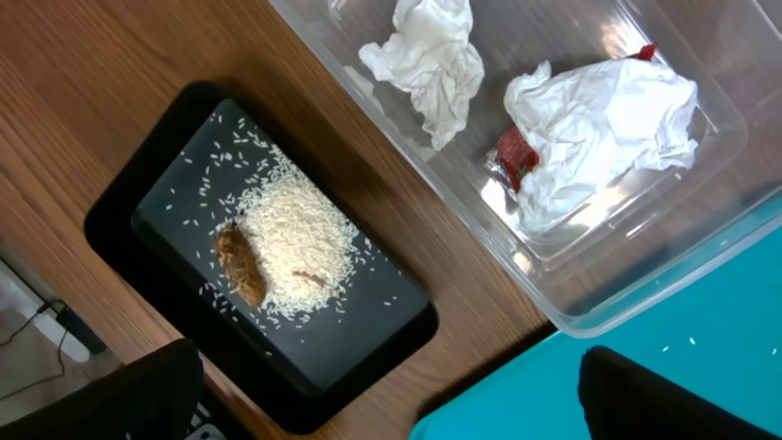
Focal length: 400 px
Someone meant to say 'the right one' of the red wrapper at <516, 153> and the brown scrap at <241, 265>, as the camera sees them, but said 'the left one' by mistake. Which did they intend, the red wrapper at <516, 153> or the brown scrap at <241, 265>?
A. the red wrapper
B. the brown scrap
A
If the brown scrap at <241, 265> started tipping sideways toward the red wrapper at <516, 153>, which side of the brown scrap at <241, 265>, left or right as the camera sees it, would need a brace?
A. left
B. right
B
